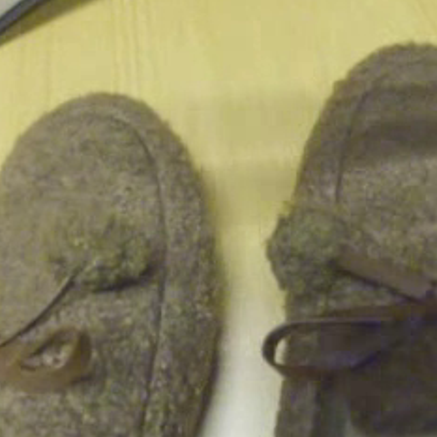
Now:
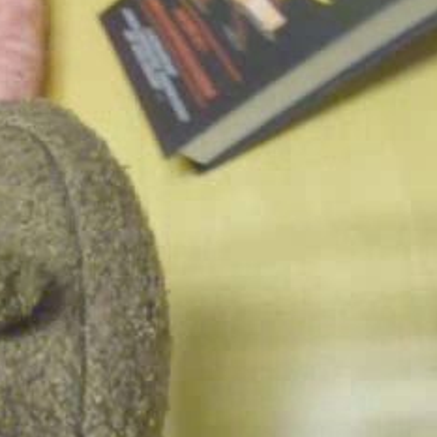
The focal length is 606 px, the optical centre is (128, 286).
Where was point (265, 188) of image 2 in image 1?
[18, 87]
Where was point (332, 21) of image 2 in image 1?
out of view
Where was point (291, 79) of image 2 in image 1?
out of view
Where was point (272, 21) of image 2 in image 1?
out of view
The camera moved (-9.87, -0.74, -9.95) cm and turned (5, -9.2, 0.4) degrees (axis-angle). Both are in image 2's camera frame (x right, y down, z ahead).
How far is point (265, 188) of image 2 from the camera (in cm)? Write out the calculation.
Match in image 1: (18, 87)
Lens distortion: too large to triangulate
Depth ≈ 37.3 cm
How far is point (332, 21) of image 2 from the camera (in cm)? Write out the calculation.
Match in image 1: out of view, so can't triangulate
Depth ≈ 29.8 cm
